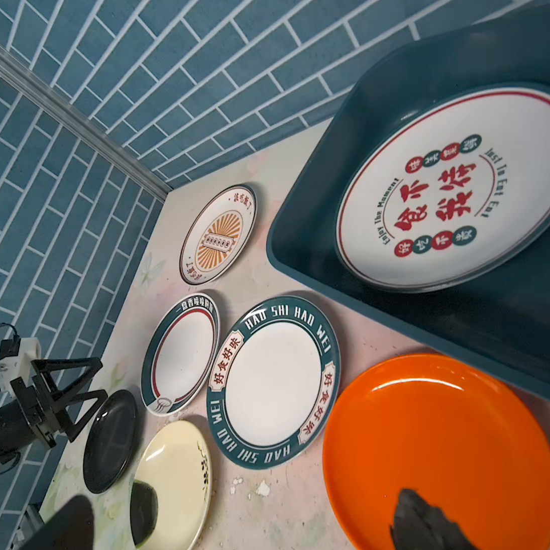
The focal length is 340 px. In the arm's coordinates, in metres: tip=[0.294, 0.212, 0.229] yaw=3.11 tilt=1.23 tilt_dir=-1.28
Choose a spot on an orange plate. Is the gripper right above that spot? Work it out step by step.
Orange plate: at (431, 428)
Going straight down, the gripper lands at: (454, 548)
Offset right in the image: about 0.012 m (measured parallel to the ground, though from here the point appears left of the landing spot)
Offset up in the image: about 0.070 m
Image right, in the arm's axes = (cos(yaw), sin(yaw)) = (cos(3.11), sin(3.11)) = (-1.000, 0.032)
Image up, in the arm's axes = (-sin(yaw), cos(yaw)) = (-0.032, -1.000)
Move = offset right * image right + offset up * image up = 0.012 * (-1.000, 0.032) + 0.070 * (-0.032, -1.000) = (-0.014, -0.070) m
New position = tip + move = (0.294, 0.212) + (-0.014, -0.070) = (0.280, 0.142) m
Distance to move = sqrt((-0.014)^2 + (-0.070)^2) = 0.071 m
Lined up (within 0.02 m)? 0.071 >= 0.02, so no
